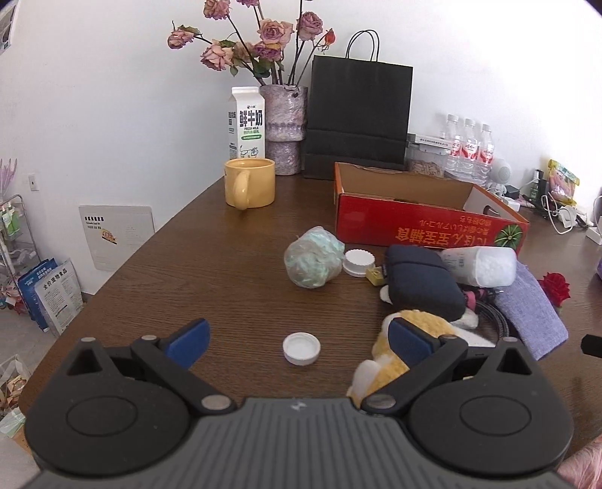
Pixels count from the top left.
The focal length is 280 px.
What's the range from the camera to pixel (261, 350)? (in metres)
0.225
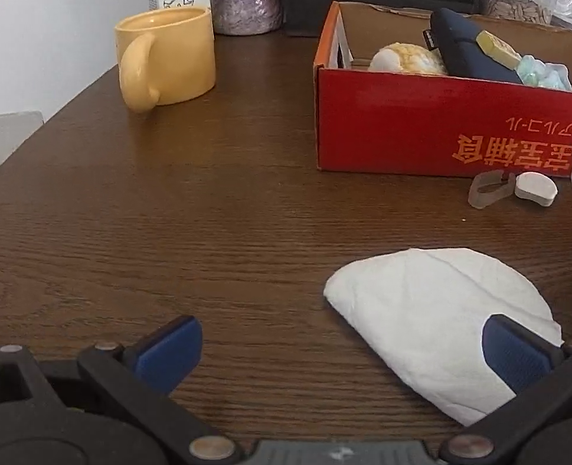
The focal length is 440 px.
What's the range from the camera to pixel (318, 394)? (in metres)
0.164
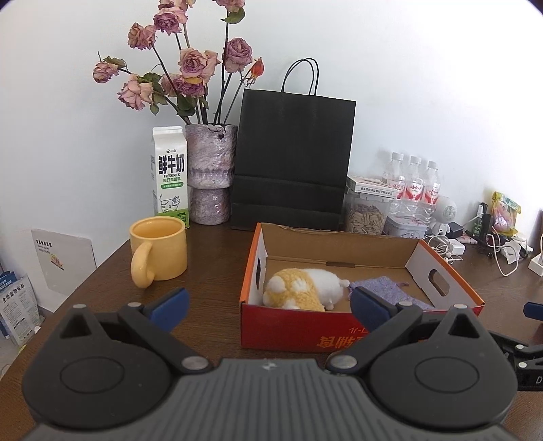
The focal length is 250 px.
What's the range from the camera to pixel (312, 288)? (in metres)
0.305
